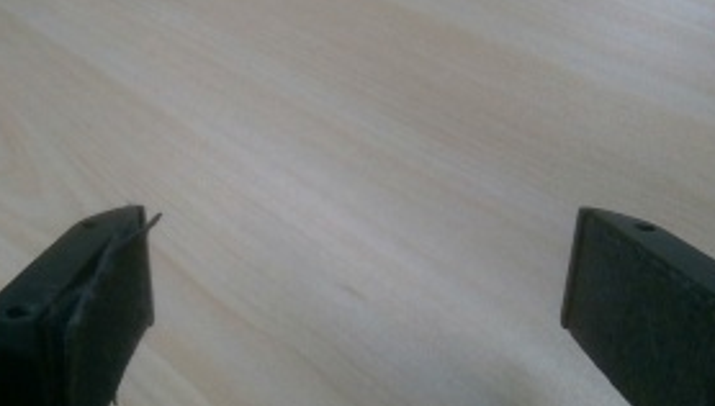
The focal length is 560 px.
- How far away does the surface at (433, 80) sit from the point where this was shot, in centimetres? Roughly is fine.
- Close to 18 centimeters.
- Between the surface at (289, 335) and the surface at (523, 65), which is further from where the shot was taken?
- Probably the surface at (523, 65).
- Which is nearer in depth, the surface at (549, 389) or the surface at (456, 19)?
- The surface at (549, 389) is closer.
